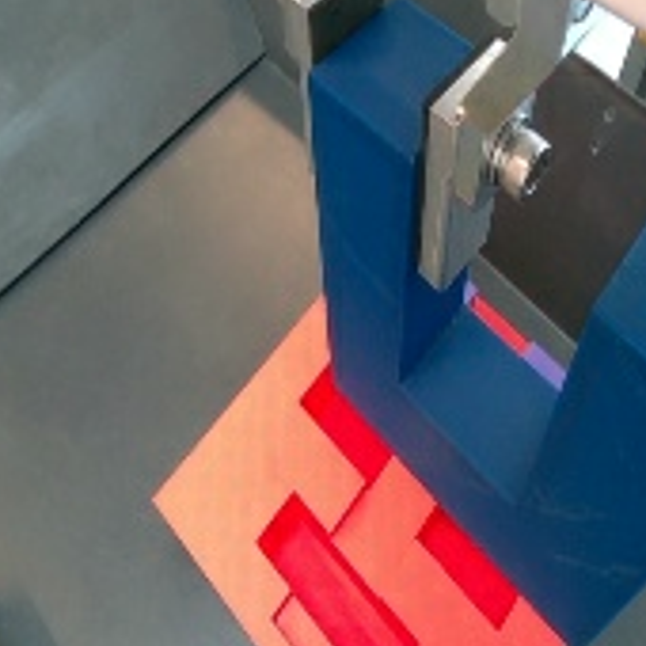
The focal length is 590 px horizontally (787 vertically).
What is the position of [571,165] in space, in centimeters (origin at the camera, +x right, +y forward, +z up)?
(17.9, 41.4, 8.5)

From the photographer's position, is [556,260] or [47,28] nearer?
[556,260]

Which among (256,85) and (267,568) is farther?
(256,85)

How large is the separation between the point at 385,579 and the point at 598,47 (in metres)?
0.551

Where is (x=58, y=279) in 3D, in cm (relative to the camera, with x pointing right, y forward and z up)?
(-22.2, 51.5, 2.8)

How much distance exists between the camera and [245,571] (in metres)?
0.361

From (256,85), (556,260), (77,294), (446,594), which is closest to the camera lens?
(446,594)

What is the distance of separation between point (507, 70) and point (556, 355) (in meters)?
0.403

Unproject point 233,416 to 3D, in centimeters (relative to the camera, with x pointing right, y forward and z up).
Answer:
(-5.9, 40.1, -4.7)

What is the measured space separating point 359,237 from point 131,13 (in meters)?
0.475

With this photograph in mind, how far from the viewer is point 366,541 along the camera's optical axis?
373mm

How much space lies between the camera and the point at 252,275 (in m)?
0.507

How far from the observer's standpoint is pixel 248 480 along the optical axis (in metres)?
0.382

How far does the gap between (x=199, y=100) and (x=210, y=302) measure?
0.545 ft

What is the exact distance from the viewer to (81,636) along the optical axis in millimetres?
405

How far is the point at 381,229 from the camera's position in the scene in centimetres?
13.7

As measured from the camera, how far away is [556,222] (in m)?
0.443

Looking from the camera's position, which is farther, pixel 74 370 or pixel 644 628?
pixel 74 370

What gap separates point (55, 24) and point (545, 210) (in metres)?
0.424

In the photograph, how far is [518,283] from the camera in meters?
0.502

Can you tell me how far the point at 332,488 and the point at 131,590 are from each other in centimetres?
15.3

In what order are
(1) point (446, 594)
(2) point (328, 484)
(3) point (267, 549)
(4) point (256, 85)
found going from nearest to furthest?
(1) point (446, 594), (2) point (328, 484), (3) point (267, 549), (4) point (256, 85)

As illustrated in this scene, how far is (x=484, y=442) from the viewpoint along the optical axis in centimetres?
16.1
